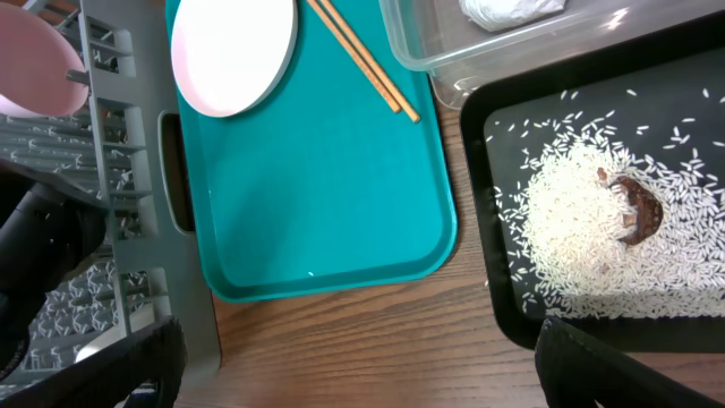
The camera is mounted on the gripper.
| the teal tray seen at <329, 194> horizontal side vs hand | left |
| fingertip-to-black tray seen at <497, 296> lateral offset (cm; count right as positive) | 11 |
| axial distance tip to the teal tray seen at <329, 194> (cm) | 26 |
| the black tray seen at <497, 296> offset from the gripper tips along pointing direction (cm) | 16 |
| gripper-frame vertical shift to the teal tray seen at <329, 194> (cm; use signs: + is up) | -7 |
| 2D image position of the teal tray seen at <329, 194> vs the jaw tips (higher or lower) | higher |
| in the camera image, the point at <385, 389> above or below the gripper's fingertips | below |
